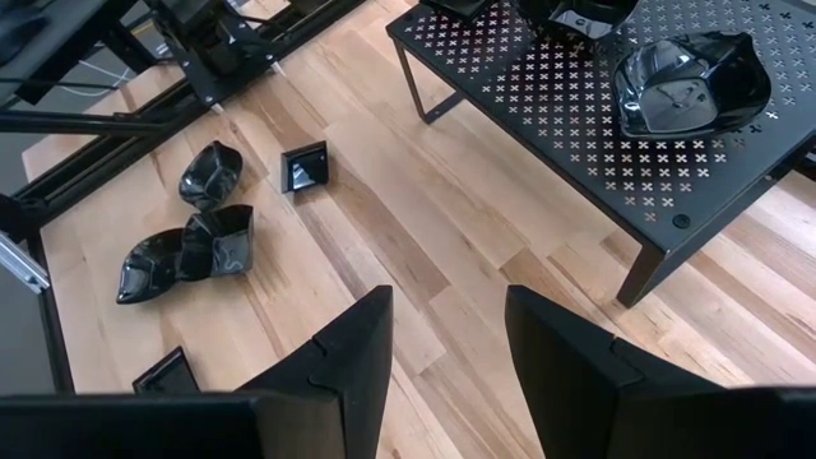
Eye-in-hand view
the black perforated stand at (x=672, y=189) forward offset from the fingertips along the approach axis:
165 millimeters
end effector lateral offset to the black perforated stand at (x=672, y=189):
156 millimeters to the right
